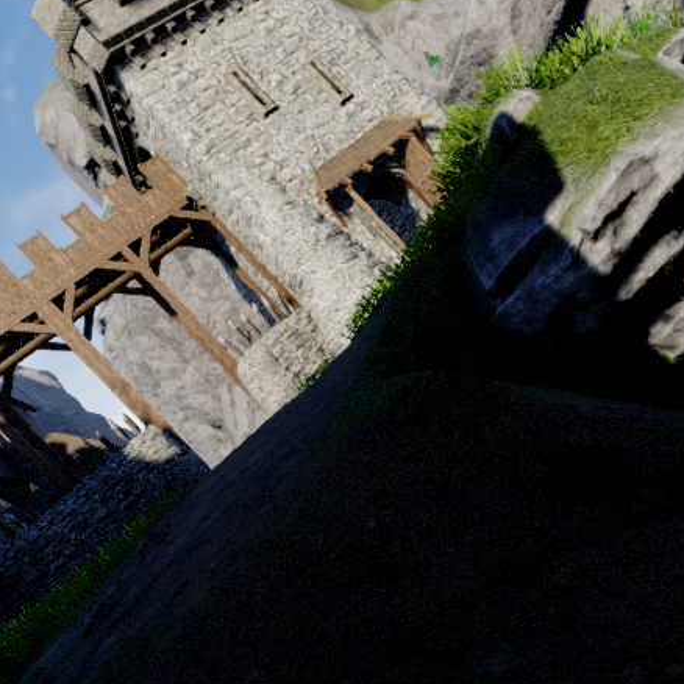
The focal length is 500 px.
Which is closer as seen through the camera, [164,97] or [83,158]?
[164,97]

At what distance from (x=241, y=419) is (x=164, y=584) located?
164ft

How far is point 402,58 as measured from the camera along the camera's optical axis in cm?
4891

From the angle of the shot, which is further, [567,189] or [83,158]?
[83,158]

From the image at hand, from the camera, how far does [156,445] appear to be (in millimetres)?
18965

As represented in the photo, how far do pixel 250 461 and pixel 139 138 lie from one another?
19.7 metres

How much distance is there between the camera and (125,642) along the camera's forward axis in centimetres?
455

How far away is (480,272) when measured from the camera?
682cm

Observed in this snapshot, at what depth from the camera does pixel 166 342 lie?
58337 millimetres

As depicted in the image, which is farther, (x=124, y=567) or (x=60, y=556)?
(x=60, y=556)

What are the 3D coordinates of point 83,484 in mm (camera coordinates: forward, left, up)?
(18360, 9674, -5424)

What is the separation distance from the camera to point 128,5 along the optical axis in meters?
20.9

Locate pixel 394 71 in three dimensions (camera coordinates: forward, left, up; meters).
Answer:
(23.41, -2.32, 11.84)

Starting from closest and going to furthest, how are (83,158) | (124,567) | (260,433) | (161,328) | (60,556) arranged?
(124,567) < (260,433) < (60,556) < (161,328) < (83,158)

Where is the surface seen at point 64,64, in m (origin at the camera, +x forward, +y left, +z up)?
(22.20, 11.55, 11.38)

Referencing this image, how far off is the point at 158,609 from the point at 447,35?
52.1 metres

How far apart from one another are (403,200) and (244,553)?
2096cm

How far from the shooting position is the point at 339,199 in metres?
21.0

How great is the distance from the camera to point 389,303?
8837 mm

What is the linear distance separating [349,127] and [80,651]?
68.7 feet

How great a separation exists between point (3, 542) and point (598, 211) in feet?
78.8

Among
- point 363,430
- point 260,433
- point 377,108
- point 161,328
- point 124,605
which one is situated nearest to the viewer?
point 363,430

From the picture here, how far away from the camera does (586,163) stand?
5860mm
